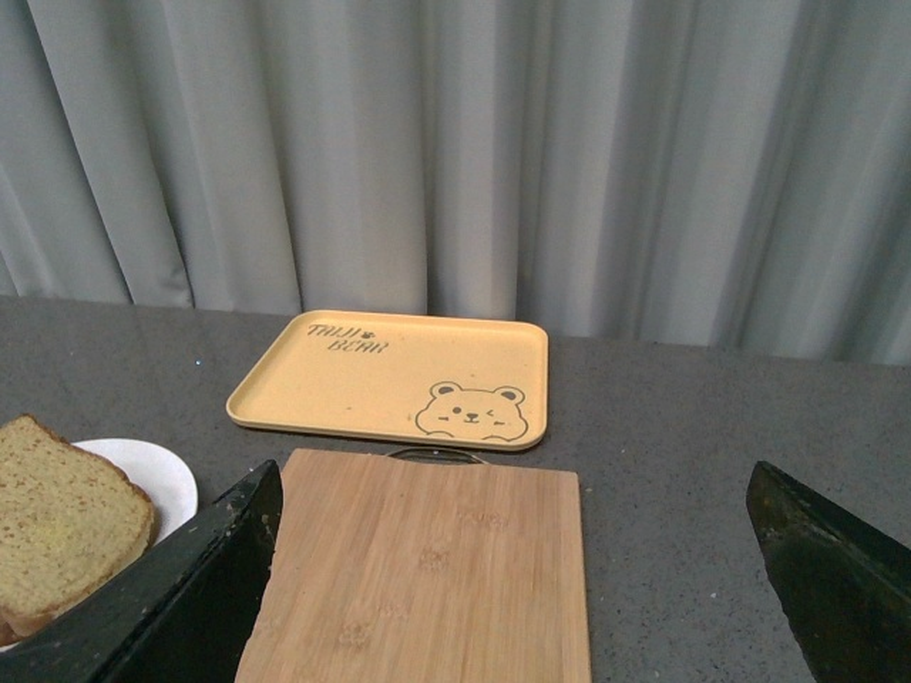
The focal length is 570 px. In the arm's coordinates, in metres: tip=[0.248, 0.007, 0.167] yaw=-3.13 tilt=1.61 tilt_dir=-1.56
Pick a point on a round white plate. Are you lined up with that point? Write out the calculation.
Round white plate: pixel (153, 468)
Where the gripper would land if it went straight down: below the image
Offset right in the image ~ -0.256 m
Offset up in the image ~ 0.273 m
Image right, in the arm's axes = (cos(yaw), sin(yaw)) = (cos(-3.13), sin(-3.13)) = (-1.000, -0.012)
Image up, in the arm's axes = (-sin(yaw), cos(yaw)) = (0.012, -1.000)
Move = offset right * image right + offset up * image up = -0.256 * (-1.000, -0.012) + 0.273 * (0.012, -1.000) = (0.259, -0.270) m
Goal = tip + move = (0.248, 0.007) + (0.259, -0.270) = (0.507, -0.263) m
Distance to move = sqrt(0.259**2 + (-0.270)**2) = 0.374 m
Lined up (within 0.02 m)? 0.374 >= 0.02, so no
